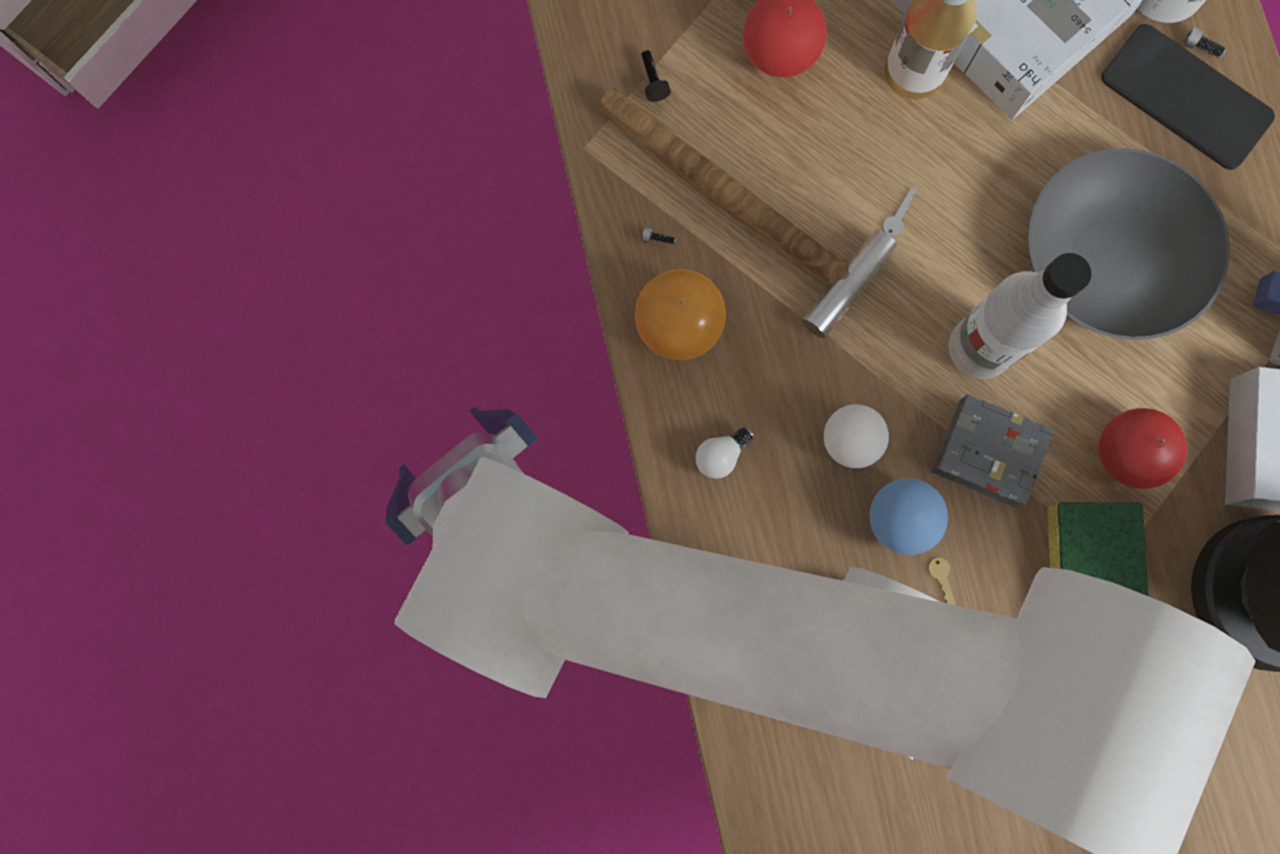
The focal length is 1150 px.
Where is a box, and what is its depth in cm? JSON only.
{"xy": [993, 451], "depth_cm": 102.0}
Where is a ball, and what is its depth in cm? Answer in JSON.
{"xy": [908, 516], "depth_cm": 97.4}
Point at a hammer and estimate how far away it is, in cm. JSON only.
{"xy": [761, 216], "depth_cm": 106.2}
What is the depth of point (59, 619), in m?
1.831
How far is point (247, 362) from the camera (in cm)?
189.9
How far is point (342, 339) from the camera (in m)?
1.904
